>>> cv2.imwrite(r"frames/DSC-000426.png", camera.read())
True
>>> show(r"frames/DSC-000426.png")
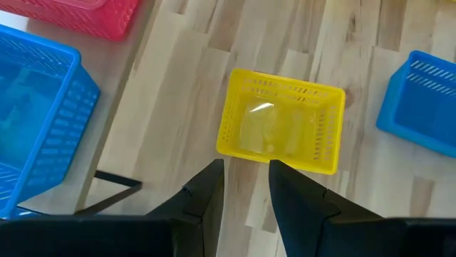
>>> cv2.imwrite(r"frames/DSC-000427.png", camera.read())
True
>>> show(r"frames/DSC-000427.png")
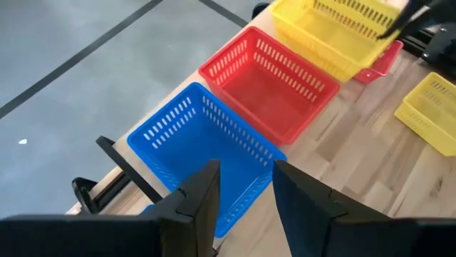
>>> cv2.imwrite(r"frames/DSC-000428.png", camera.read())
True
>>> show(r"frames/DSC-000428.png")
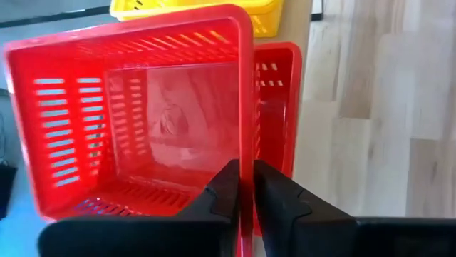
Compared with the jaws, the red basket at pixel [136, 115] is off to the left.
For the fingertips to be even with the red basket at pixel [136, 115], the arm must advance four inches.
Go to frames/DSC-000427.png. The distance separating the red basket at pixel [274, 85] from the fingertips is eleven inches.
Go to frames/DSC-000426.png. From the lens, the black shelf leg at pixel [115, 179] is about thirteen inches away.
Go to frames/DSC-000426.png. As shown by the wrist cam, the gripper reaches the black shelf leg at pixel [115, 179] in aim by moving down.
